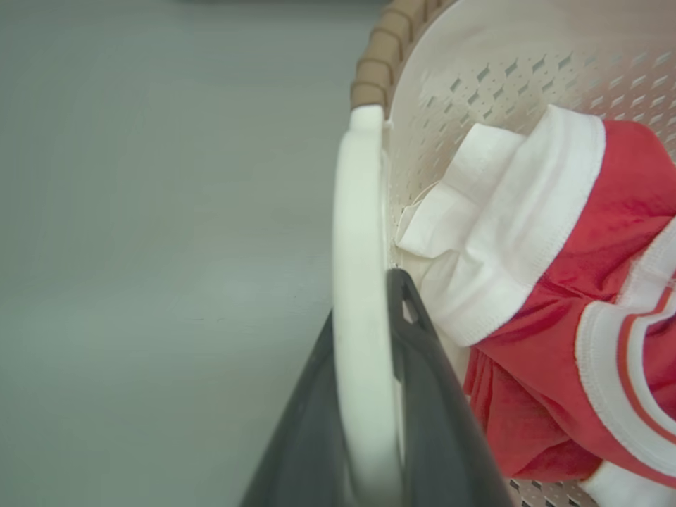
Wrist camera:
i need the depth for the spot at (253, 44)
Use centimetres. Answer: About 40.4cm.
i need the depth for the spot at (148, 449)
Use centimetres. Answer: About 34.5cm.
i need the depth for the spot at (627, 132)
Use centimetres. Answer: About 14.8cm.
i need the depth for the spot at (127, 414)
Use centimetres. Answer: About 35.0cm.
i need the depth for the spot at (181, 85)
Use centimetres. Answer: About 39.7cm.
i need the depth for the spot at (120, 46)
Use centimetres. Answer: About 40.0cm.
